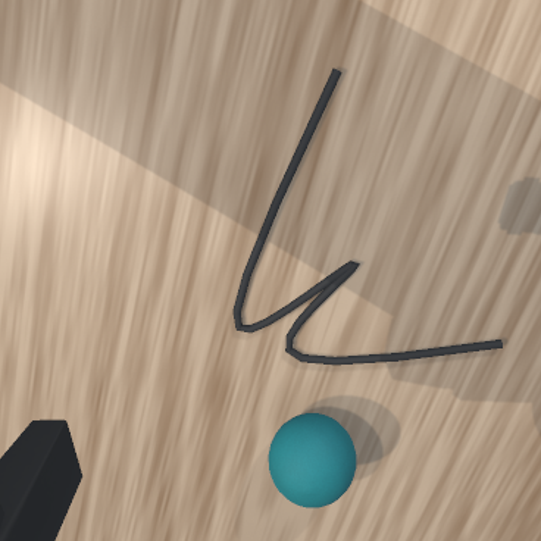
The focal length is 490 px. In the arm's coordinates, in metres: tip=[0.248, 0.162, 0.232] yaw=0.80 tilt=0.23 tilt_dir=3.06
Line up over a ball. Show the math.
Ball: pixel (312, 460)
Where the gripper would land: (352, 241)
Offset right in the picture ≈ -0.013 m
Offset up in the picture ≈ -0.092 m
Picture right, in the arm's axes = (cos(yaw), sin(yaw)) = (cos(0.80), sin(0.80)) = (0.697, 0.717)
Picture up, in the arm's axes = (-sin(yaw), cos(yaw)) = (-0.717, 0.697)
Move = offset right * picture right + offset up * picture up = -0.013 * (0.697, 0.717) + (-0.092) * (-0.717, 0.697) = (0.057, -0.073) m
Goal = tip + move = (0.248, 0.162) + (0.057, -0.073) = (0.305, 0.089) m
Length of the move = sqrt(0.057^2 + (-0.073)^2) = 0.093 m
Lined up already (within 0.02 m)? 0.093 >= 0.02, so no
